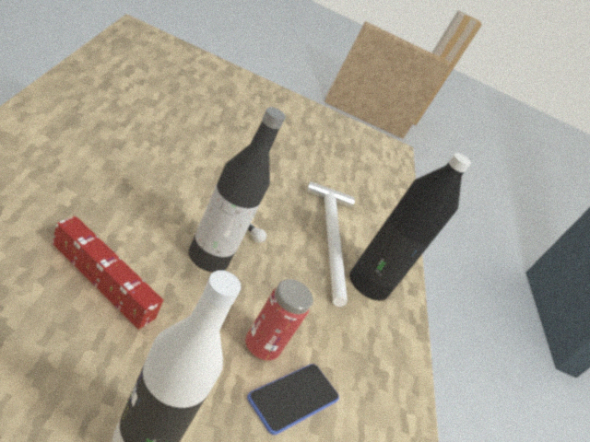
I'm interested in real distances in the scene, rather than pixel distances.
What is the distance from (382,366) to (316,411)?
18.1 centimetres

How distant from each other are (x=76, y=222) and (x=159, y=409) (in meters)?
0.380

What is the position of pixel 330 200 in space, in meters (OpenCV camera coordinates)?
(0.077, -0.045, 1.225)

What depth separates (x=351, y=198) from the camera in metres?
1.264

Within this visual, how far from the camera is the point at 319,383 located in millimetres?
855

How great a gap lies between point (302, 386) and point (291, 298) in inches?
5.82

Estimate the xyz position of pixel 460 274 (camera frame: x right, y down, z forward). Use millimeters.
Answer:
(744, 243, 2578)

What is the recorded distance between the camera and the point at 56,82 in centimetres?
116.5

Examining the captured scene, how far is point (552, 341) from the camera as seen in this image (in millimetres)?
2432

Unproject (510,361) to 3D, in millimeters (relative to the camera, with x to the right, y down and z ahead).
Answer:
(843, 552, 2259)

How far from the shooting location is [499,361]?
2229 mm

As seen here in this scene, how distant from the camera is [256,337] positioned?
0.829 m

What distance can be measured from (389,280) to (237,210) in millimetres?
341

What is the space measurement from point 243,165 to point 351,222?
46.6 centimetres

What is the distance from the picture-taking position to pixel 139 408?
0.586 metres

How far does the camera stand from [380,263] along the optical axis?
102.6 centimetres

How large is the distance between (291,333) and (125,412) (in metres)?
0.276

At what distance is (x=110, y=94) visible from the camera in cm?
121.7
